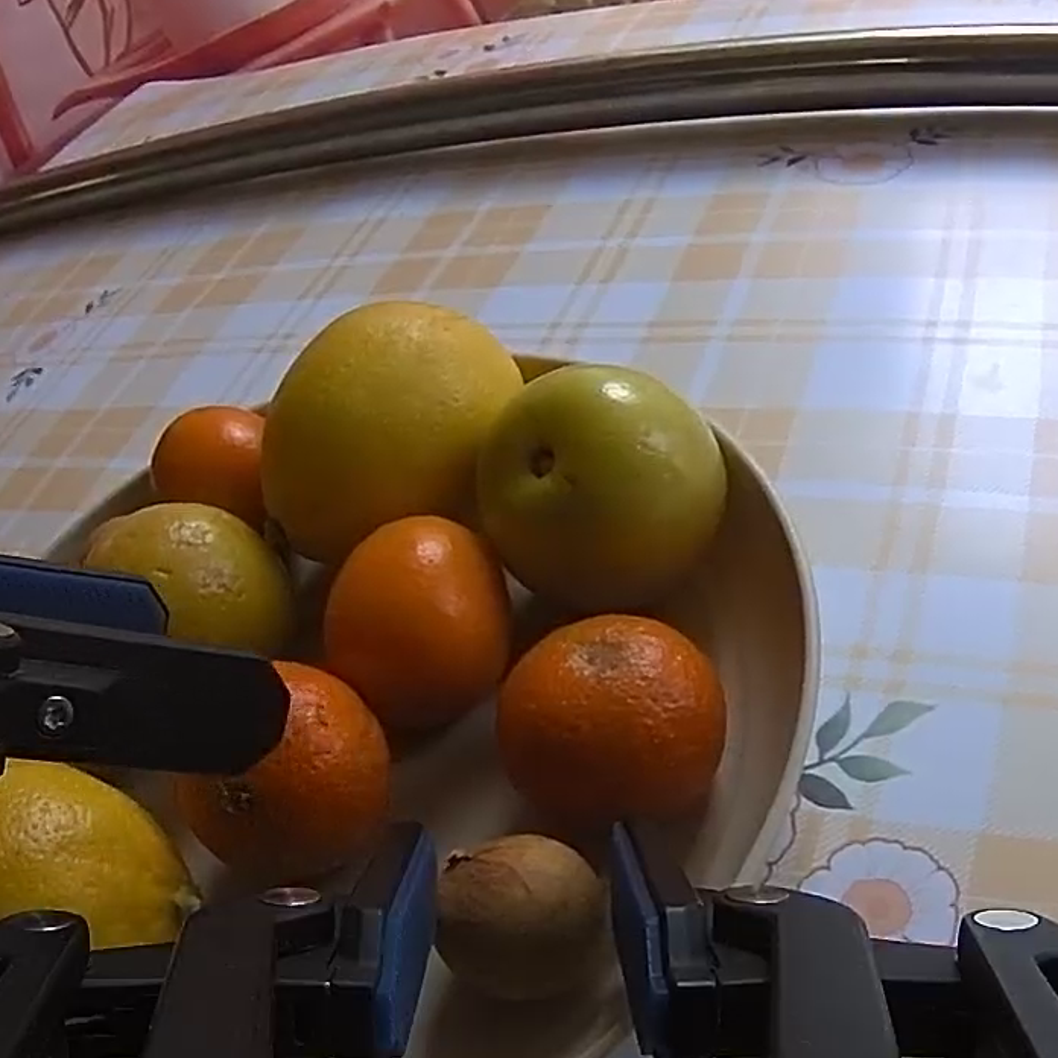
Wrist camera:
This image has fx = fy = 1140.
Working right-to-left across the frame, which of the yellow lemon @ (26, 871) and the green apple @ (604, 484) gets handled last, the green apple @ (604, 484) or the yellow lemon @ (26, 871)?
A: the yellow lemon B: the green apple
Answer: A: the yellow lemon
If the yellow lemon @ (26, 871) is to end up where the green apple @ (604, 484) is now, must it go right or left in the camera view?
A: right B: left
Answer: A: right
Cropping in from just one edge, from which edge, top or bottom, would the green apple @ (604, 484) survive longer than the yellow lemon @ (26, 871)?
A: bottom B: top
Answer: A: bottom
